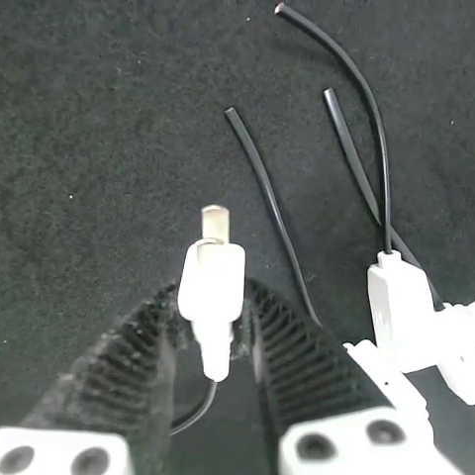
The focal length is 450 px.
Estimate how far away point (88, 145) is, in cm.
18.3
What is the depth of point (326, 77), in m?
0.193
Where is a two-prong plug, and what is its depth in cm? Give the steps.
Pixel: (211, 275)
Endpoints: (179, 287), (242, 298)
Size in pixels = sqrt((242 - 179)**2 + (298 - 287)**2) = 64 px
Real size ~ 1.8 cm
Distance = focal length * real size / size in pixels = 450 * 1.8 / 64 = 12.7 cm
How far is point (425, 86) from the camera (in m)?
0.203
